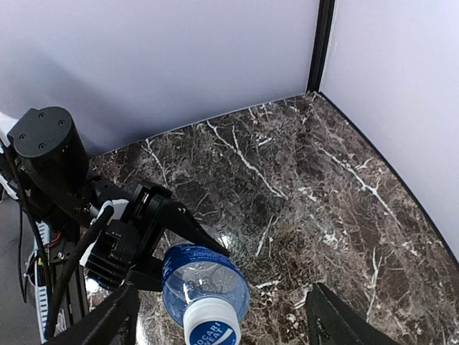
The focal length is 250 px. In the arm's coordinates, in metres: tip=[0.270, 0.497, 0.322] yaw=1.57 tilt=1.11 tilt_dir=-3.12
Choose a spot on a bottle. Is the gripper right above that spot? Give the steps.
Bottle: pixel (206, 297)
Going straight down, the gripper lands at: (226, 307)
Offset right in the image ≈ -0.012 m
Offset up in the image ≈ 0.006 m
Image right, in the arm's axes = (cos(yaw), sin(yaw)) = (cos(1.57), sin(1.57)) = (0.001, 1.000)
Image up, in the arm's axes = (-sin(yaw), cos(yaw)) = (-1.000, 0.001)
Move = offset right × image right + offset up × image up = -0.012 × (0.001, 1.000) + 0.006 × (-1.000, 0.001) = (-0.006, -0.012) m
Goal = tip + move = (0.270, 0.497) + (-0.006, -0.012) = (0.264, 0.485) m
Distance to move = √((-0.006)² + (-0.012)²) = 0.013 m
Lined up (within 0.02 m)? 0.013 < 0.02, so yes
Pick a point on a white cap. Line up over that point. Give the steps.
White cap: pixel (211, 323)
Going straight down, the gripper lands at: (226, 307)
Offset right in the image ≈ -0.007 m
Offset up in the image ≈ -0.010 m
Image right, in the arm's axes = (cos(yaw), sin(yaw)) = (cos(1.57), sin(1.57)) = (0.001, 1.000)
Image up, in the arm's axes = (-sin(yaw), cos(yaw)) = (-1.000, 0.001)
Move = offset right × image right + offset up × image up = -0.007 × (0.001, 1.000) + (-0.010) × (-1.000, 0.001) = (0.010, -0.007) m
Goal = tip + move = (0.270, 0.497) + (0.010, -0.007) = (0.280, 0.490) m
Distance to move = √(0.010² + (-0.007)²) = 0.012 m
Lined up to begin with (within 0.02 m)? 0.012 < 0.02, so yes
